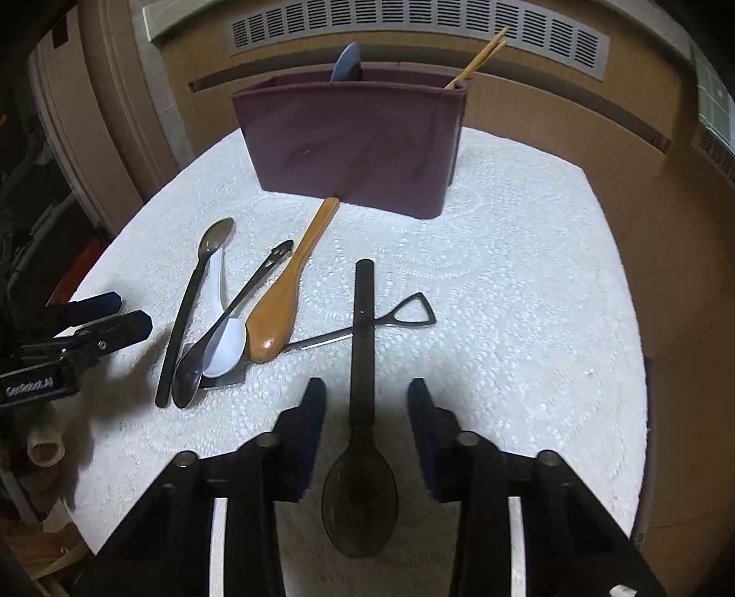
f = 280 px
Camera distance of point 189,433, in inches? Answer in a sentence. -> In camera coordinates, point 189,433 has a depth of 4.9 in.
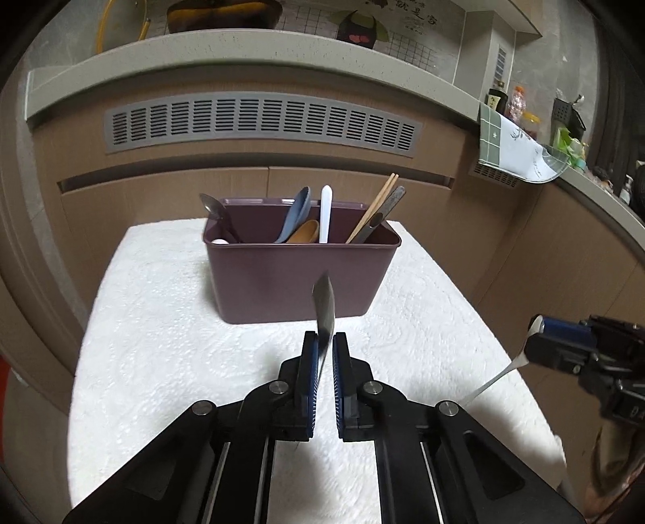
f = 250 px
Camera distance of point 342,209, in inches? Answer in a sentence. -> In camera coordinates, point 342,209 has a depth of 11.1 in.
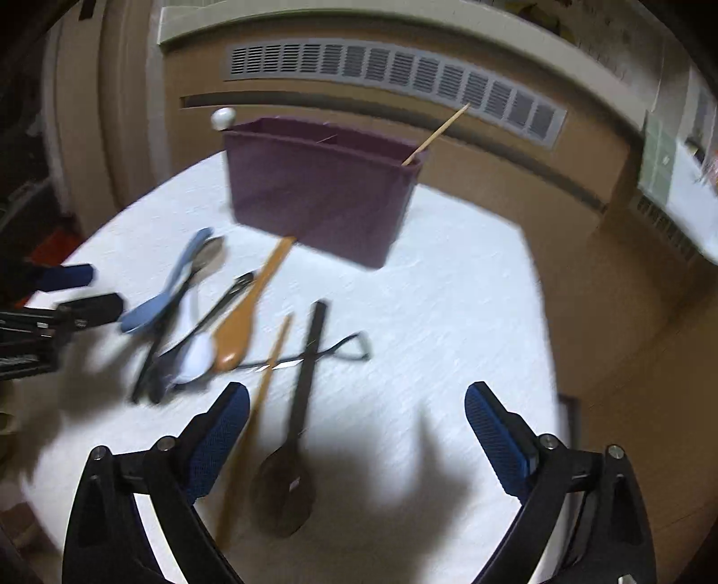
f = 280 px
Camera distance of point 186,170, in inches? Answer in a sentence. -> In camera coordinates, point 186,170 has a depth of 14.3 in.
